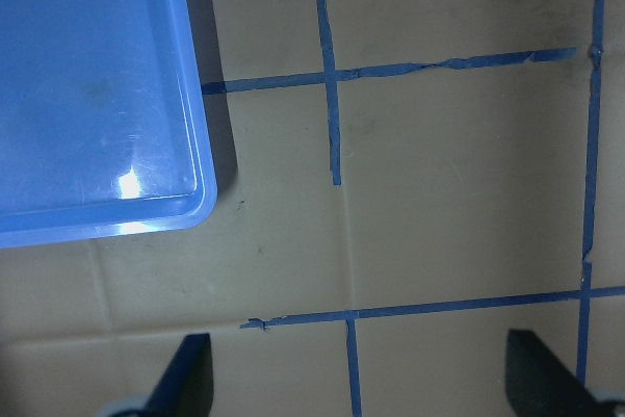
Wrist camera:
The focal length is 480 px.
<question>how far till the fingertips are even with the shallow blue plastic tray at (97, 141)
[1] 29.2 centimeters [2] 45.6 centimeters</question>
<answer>[1]</answer>
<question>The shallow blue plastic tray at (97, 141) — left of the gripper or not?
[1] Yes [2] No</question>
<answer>[1]</answer>
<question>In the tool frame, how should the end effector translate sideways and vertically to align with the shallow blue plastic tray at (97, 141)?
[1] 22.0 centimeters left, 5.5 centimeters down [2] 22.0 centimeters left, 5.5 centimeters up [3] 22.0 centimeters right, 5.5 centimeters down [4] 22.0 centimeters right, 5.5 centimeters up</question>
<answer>[2]</answer>
